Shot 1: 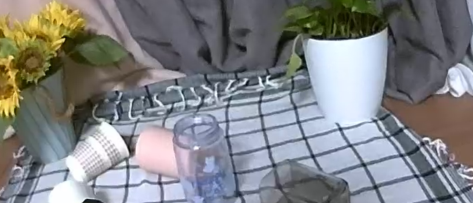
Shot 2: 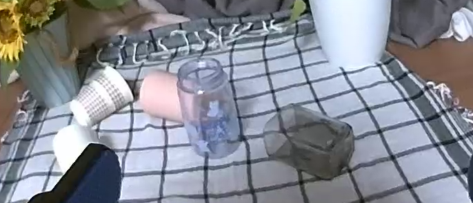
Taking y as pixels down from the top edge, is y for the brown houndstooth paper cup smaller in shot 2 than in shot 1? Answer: Yes
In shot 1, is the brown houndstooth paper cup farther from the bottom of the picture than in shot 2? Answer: No
